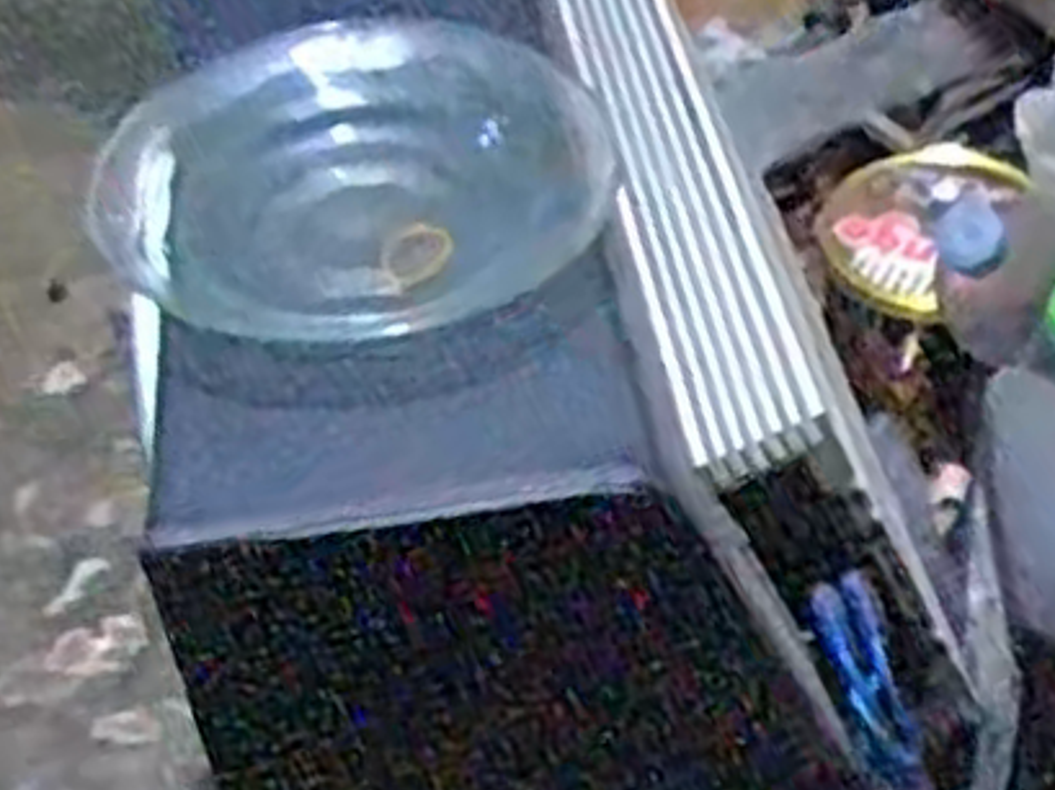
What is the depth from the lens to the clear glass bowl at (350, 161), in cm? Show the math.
Edge pixels: (90, 234), (607, 130)
Actual size across the line of sight ≈ 22.4 cm
Size in pixels = √((607 - 90)² + (234 - 130)²) = 527 px
Focal length ≈ 1680 px
Depth = focal length × actual size / size in pixels = 1680 × 22.4 / 527 = 71.4 cm
